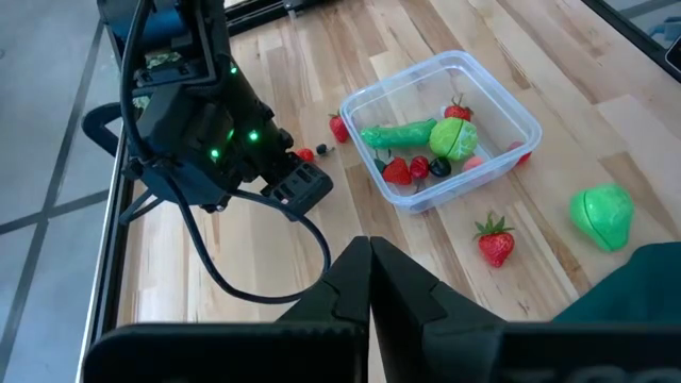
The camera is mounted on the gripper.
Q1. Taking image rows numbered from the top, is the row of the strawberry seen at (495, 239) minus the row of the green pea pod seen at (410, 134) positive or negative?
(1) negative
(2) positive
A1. (2) positive

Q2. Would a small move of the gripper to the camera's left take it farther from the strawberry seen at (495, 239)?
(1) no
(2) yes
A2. (2) yes

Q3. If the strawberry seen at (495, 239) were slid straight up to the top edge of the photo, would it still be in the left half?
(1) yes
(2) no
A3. (2) no

